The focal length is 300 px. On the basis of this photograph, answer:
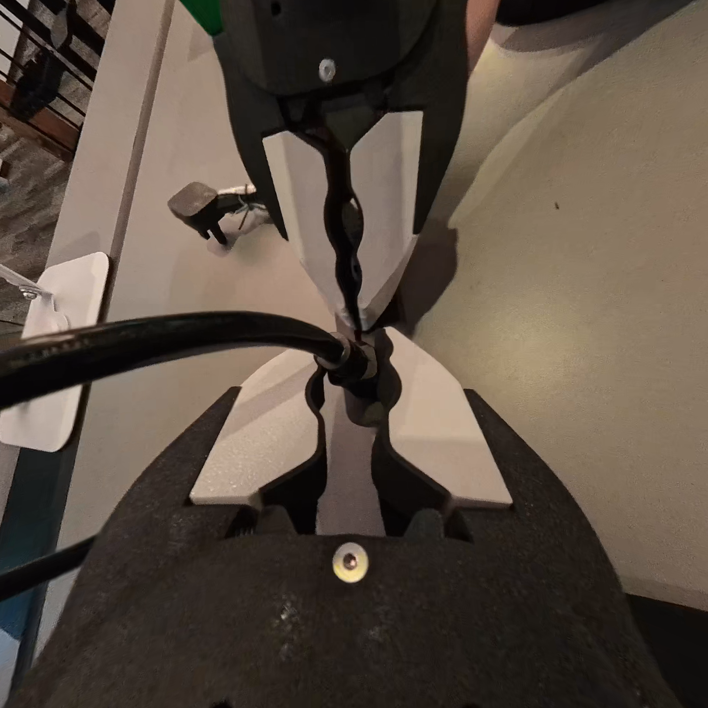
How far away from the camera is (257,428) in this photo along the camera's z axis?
0.257ft

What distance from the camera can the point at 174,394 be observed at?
0.257 meters

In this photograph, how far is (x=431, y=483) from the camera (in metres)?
0.066

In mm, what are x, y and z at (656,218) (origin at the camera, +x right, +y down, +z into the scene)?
(148, -67, 146)

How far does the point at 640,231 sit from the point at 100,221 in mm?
525

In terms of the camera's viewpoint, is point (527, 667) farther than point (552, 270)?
No

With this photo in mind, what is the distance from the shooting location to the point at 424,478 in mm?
67

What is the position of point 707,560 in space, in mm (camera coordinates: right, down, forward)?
(139, 81, 117)

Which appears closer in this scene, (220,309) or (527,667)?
(527,667)

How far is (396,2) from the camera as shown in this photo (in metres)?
0.089

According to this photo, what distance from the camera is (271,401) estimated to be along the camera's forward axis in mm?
87

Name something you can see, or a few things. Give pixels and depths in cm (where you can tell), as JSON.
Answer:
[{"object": "power cord", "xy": [153, 341]}, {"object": "white rounded plate", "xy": [80, 291], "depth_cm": 35.1}]

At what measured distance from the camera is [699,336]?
0.429ft

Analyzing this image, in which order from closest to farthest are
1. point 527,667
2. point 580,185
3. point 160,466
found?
1. point 527,667
2. point 160,466
3. point 580,185

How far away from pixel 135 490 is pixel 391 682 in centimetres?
5.9

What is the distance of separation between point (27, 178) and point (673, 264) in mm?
4065

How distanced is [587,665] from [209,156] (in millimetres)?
404

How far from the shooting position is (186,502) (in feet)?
0.202
